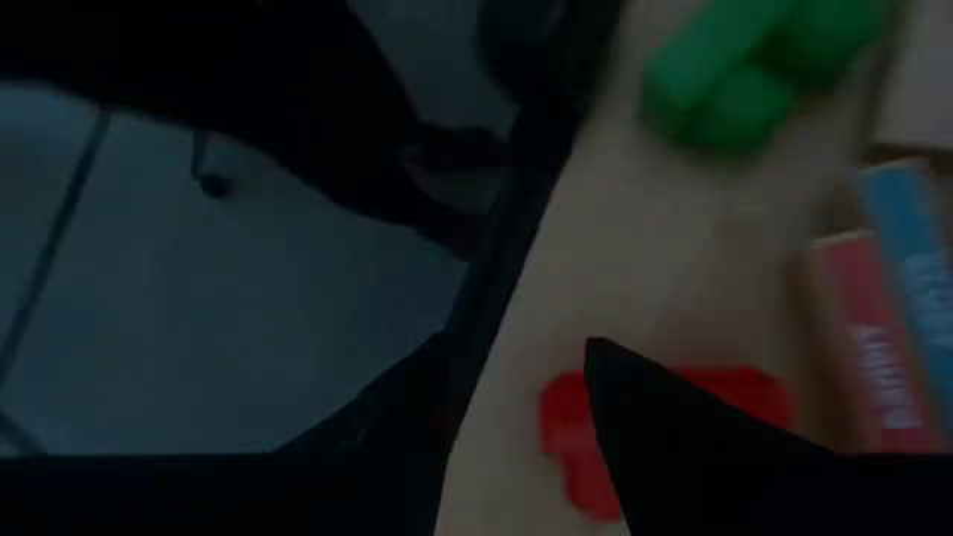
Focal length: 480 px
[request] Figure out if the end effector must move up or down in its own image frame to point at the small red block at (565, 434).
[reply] down
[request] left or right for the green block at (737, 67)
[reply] right
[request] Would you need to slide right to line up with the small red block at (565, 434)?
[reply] Yes.
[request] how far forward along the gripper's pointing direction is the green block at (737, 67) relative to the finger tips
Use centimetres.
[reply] 5.3
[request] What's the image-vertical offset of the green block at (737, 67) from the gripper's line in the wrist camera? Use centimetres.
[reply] 6.1 up
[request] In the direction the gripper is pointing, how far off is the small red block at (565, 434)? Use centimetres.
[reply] 1.4
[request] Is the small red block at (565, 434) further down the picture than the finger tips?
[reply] Yes.
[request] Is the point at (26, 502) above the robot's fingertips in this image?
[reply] No.
